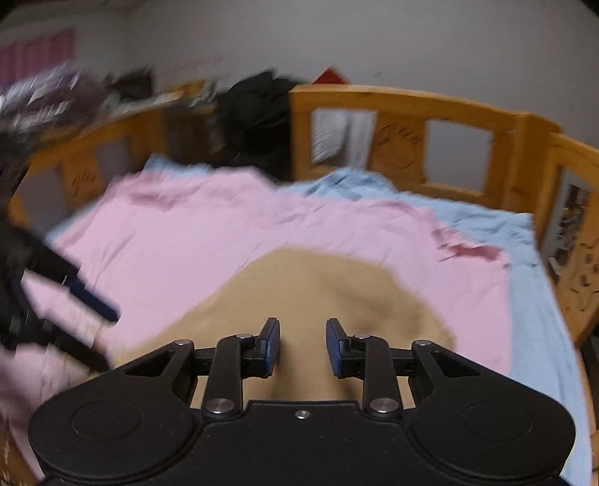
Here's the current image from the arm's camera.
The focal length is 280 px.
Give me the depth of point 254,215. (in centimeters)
51.7 cm or so.

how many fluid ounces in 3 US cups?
3 US cups is 24 US fluid ounces.

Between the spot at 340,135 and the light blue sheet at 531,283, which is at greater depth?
The spot at 340,135, by depth.

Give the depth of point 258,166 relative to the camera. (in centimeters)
I'd say 96.7 cm.

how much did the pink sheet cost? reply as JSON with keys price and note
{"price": null, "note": "can't tell the price from a photo"}

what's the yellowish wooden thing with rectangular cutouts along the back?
It looks like the rail of a wooden bed frame.

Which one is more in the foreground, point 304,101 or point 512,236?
Point 512,236, by the look of it.

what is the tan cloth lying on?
The tan cloth is lying on the pink sheet.

